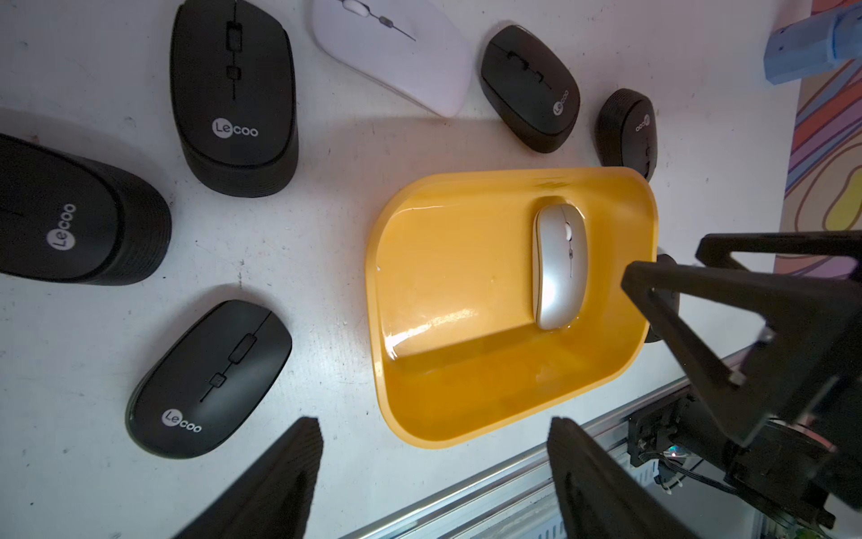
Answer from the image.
Compared with the fingertips, the ribbed black mouse at pixel column 85, row 219 sits off to the side by one hundred sixty-two millimetres to the left.
The approach depth from the fingertips to the ribbed black mouse at pixel column 85, row 219 is about seventy-two millimetres.
Judging by the wrist camera, the tool tip reaches alignment with the ribbed black mouse at pixel column 85, row 219 by moving up.
